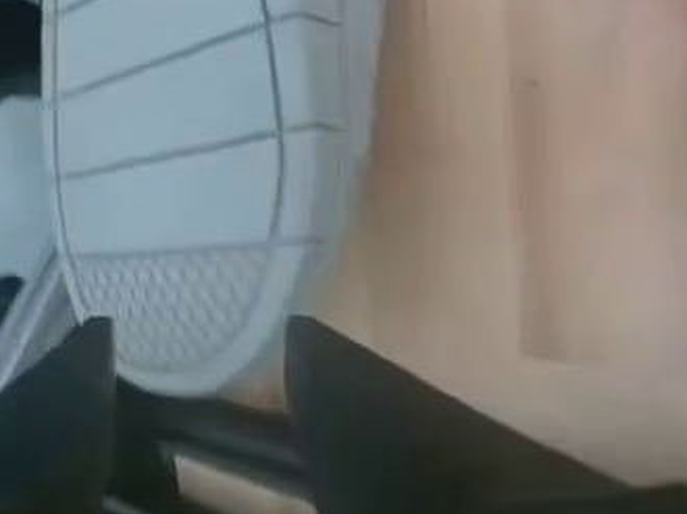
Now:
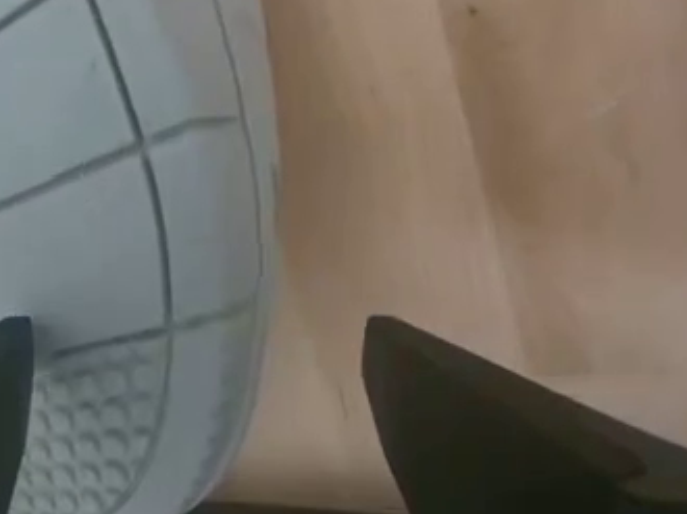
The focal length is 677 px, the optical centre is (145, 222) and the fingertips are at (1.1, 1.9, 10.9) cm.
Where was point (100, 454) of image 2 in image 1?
[210, 319]
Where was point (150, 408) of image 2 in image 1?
[257, 290]
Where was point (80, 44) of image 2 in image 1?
[255, 66]
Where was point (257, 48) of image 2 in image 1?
[366, 83]
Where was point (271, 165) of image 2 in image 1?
[357, 155]
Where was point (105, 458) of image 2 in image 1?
[212, 322]
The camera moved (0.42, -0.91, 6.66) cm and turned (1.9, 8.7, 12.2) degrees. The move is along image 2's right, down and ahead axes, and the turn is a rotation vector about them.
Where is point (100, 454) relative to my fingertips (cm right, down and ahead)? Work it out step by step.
In image 1: (210, 319)
Lens distortion: small
Without the rotation = (210, 319) rotated by (-1.9, -8.7, -12.2) degrees = (129, 336)
Disparity in y = 336 - 454 = -118 px
Pixels from centre = 336 - 222 = 114 px
Depth = (focal length * move down - pixels from centre * move ahead) / disparity = (677 * (-0.91) - 114 * 6.66) / (-118) = (-616.07 - 759.24) / (-118) = -1375.31 / (-118) = 11.7 cm
Right of the camera = (x - centre x) * depth / focal length = (100 - 145) * 11.7 / 677 = -0.8 cm
Down from the camera = (y - centre y) * depth / focal length = (454 - 222) * 11.7 / 677 = 4.0 cm
From the fingertips = (right, down, depth) - fingertips = (-0.8, 4.0, 11.7) - (1.1, 1.9, 10.9) = (-1.9, 2.1, 0.8) cm
Between the fingers? no
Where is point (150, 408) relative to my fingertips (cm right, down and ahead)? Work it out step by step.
In image 1: (257, 290)
Lens distortion: small
Without the rotation = (257, 290) rotated by (-1.9, -8.7, -12.2) degrees = (168, 297)
Disparity in y = 297 - 408 = -111 px
Pixels from centre = 297 - 222 = 75 px
Depth = (focal length * move down - pixels from centre * move ahead) / disparity = (677 * (-0.91) - 75 * 6.66) / (-111) = (-616.07 - 499.5) / (-111) = -1115.57 / (-111) = 10.1 cm
Right of the camera = (x - centre x) * depth / focal length = (150 - 145) * 10.1 / 677 = 0.1 cm
Down from the camera = (y - centre y) * depth / focal length = (408 - 222) * 10.1 / 677 = 2.8 cm
From the fingertips = (right, down, depth) - fingertips = (0.1, 2.8, 10.1) - (1.1, 1.9, 10.9) = (-1.0, 0.9, -0.8) cm
Between the fingers? yes
